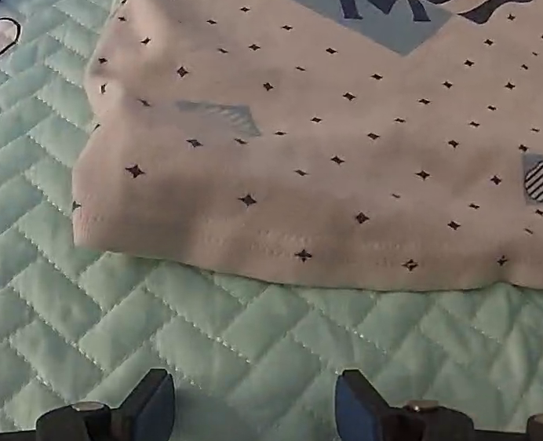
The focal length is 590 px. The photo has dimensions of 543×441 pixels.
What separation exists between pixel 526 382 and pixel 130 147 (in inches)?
6.06

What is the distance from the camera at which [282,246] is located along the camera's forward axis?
7.34 inches

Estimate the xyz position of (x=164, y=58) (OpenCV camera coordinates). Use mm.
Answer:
(-43, -65, 227)

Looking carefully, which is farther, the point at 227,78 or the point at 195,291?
the point at 227,78

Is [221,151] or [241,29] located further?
[241,29]

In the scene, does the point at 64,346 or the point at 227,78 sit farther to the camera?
the point at 227,78

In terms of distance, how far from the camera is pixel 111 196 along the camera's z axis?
0.587ft

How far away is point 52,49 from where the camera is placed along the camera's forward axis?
23.7 cm

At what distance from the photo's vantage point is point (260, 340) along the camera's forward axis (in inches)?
6.91

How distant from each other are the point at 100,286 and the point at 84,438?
9.6 centimetres

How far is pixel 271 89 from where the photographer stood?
0.23 meters

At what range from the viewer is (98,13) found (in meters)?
0.25

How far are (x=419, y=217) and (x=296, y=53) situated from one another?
9.3 cm

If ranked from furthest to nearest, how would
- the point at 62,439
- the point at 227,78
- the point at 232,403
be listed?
the point at 227,78 → the point at 232,403 → the point at 62,439

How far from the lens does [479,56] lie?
26.7 cm

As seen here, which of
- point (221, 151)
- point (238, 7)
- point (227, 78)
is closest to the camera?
point (221, 151)

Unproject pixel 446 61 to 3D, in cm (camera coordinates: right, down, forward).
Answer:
(8.2, -7.4, 25.9)

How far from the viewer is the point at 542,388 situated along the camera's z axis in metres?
0.18

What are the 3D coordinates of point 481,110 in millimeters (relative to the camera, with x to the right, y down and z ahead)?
(91, -48, 239)

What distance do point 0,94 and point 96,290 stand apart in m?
0.10

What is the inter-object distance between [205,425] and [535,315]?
123 mm

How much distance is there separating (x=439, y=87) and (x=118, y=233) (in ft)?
0.50

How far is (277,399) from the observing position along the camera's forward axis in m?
0.17
